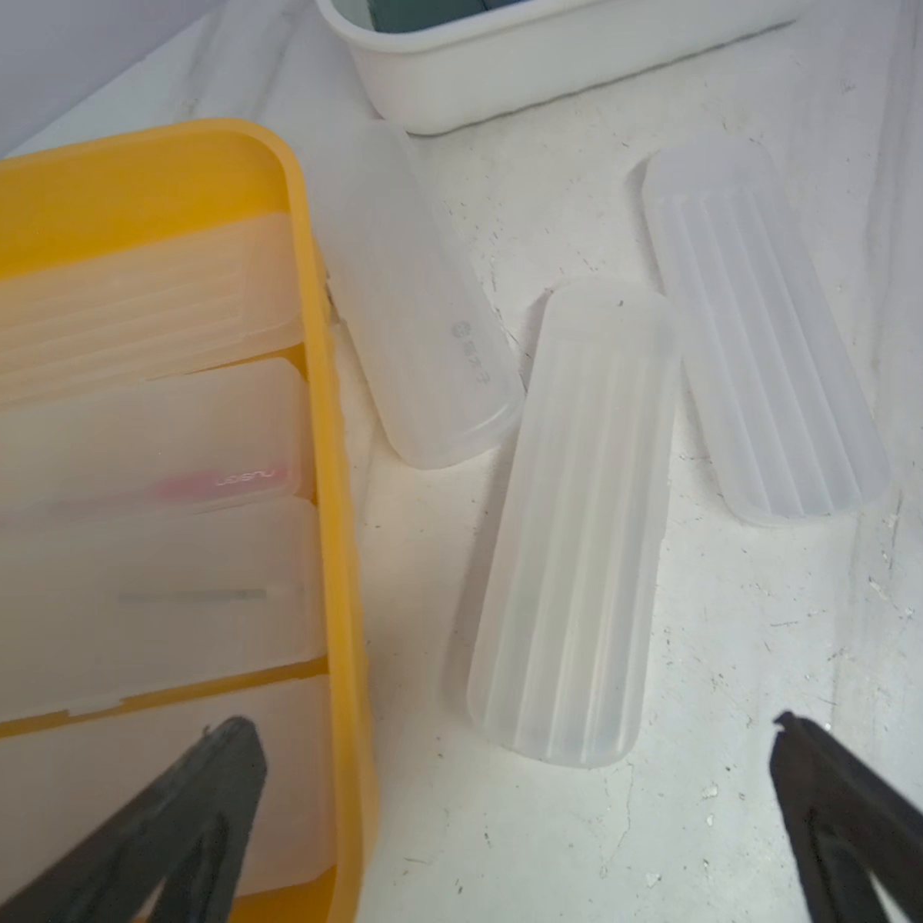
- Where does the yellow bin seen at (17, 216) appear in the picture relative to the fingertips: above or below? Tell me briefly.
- In the picture, the yellow bin seen at (17, 216) is above the fingertips.
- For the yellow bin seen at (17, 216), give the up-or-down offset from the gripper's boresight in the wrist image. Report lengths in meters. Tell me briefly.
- 0.070 m up relative to the gripper axis.
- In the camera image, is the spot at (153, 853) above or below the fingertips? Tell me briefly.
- The spot at (153, 853) appears below the fingertips in the camera image.
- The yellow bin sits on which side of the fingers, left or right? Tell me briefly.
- Pretty sure it's left.
